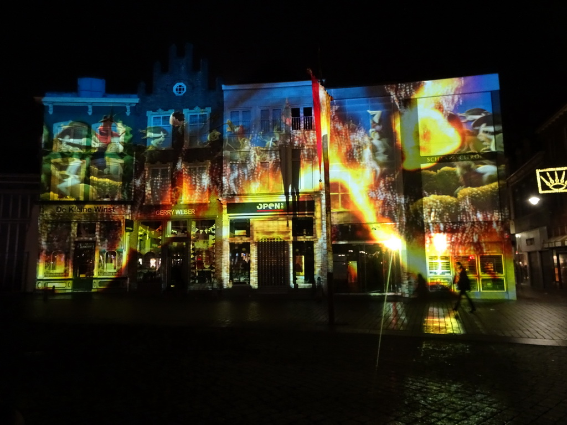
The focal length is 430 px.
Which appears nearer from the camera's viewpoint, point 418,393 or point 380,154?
point 418,393

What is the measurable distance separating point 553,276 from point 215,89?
75.9 ft

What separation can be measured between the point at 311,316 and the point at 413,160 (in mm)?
11256

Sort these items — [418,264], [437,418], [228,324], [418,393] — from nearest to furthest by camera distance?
[437,418], [418,393], [228,324], [418,264]

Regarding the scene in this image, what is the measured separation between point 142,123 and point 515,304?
21.8 meters

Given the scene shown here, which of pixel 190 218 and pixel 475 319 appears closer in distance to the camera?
pixel 475 319

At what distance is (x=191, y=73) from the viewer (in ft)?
84.5

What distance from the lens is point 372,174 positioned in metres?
22.8

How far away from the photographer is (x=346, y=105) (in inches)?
923

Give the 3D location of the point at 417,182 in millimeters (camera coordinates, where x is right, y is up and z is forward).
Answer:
(6907, 1530, 22109)

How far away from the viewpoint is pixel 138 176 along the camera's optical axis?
990 inches

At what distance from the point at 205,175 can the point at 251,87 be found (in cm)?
570

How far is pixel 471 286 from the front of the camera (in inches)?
829

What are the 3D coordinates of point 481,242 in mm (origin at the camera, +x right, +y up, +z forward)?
(9871, -1477, 21344)

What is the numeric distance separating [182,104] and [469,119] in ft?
52.6

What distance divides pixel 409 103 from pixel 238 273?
13.0 meters

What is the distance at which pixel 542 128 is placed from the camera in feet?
83.7

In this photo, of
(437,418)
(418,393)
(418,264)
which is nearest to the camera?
(437,418)

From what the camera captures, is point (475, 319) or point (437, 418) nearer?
point (437, 418)

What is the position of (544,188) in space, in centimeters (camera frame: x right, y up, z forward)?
(918, 83, 1505)

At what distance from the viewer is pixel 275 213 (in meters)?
23.3

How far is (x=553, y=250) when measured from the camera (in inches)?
1006

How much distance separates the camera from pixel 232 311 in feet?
54.1
